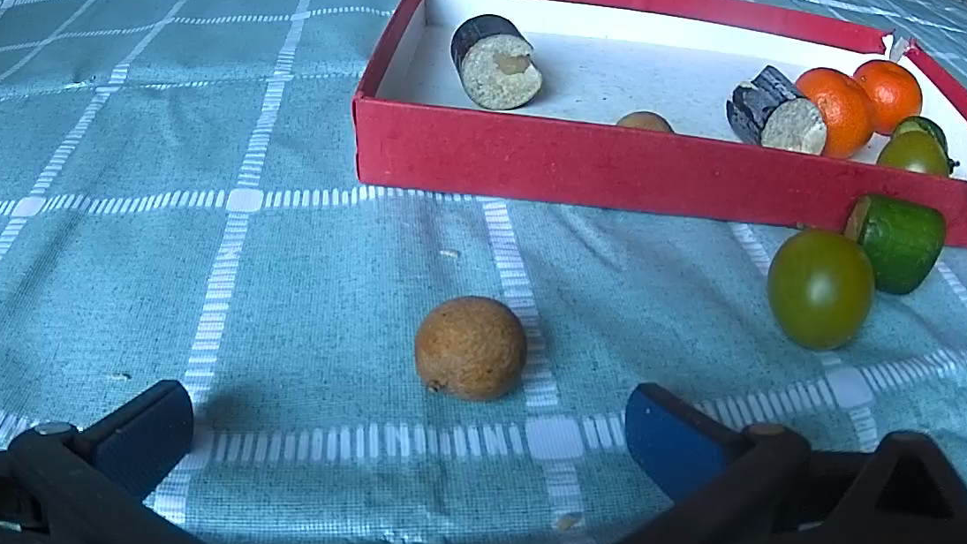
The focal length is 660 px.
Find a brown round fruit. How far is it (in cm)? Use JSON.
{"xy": [472, 347], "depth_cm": 15.1}
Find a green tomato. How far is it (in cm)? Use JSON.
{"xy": [820, 287], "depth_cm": 15.8}
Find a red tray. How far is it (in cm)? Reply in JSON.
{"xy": [606, 170], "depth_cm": 21.5}
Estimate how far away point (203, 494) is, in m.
0.137
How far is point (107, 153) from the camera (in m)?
0.262
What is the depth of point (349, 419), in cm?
15.6
